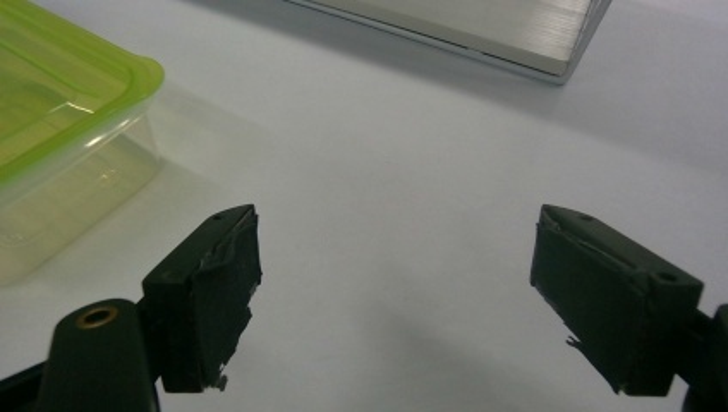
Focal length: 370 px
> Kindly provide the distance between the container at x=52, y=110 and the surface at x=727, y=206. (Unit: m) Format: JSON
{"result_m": 0.349}
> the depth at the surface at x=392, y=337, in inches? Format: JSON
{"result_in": 5.6}
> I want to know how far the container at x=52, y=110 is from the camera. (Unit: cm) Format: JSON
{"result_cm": 19.8}
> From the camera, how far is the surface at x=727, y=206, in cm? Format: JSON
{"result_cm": 18.3}
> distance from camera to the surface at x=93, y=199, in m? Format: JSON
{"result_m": 0.173}
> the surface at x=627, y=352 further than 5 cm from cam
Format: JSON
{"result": true}
